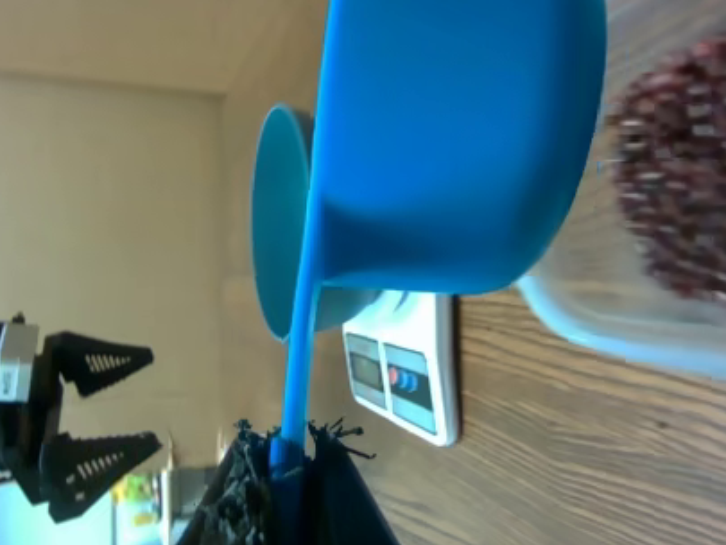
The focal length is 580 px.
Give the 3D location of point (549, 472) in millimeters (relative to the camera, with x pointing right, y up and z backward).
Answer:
(96, -104, -319)

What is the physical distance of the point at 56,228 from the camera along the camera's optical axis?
1.051 m

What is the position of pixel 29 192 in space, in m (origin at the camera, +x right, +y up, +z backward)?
(-0.626, 0.149, -1.026)

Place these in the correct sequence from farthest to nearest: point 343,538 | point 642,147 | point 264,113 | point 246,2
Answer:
point 264,113, point 246,2, point 642,147, point 343,538

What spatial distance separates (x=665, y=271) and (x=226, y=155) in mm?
1045

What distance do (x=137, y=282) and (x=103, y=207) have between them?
163 mm

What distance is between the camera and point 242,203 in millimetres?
1007

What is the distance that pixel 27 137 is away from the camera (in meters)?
1.022

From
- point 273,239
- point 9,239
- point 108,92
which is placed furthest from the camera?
point 108,92

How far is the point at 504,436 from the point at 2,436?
34.6 cm

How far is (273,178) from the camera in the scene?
479 millimetres

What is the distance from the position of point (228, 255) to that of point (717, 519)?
997 millimetres

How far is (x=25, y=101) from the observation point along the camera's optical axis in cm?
101.9

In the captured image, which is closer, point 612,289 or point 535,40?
point 535,40

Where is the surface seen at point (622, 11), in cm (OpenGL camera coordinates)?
(11.6, 11.7, -26.8)

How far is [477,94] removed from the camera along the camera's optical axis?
0.094 m

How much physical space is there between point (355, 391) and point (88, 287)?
77.3 cm

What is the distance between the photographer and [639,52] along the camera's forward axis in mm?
260

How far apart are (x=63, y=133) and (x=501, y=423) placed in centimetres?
102.0

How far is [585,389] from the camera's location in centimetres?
29.5

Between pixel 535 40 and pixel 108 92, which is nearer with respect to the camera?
pixel 535 40

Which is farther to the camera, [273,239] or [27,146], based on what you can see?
[27,146]

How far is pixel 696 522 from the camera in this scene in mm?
243
